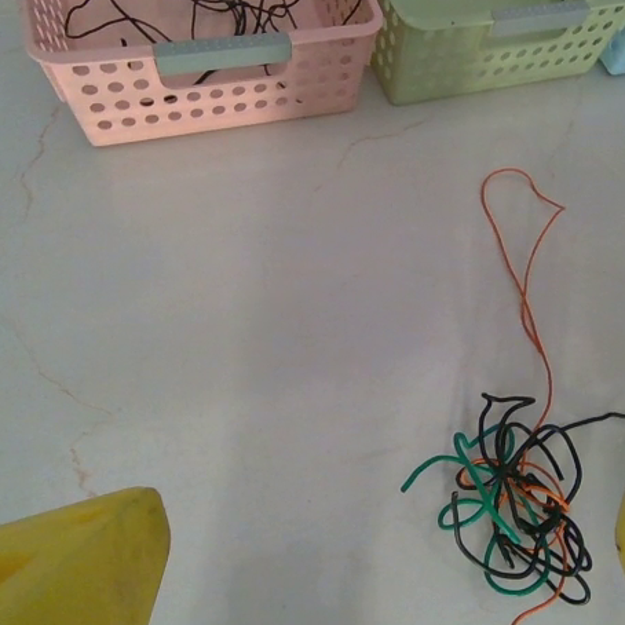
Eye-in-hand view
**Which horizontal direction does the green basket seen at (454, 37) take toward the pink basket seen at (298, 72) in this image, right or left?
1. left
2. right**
1

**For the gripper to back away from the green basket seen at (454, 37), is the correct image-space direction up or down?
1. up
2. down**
2

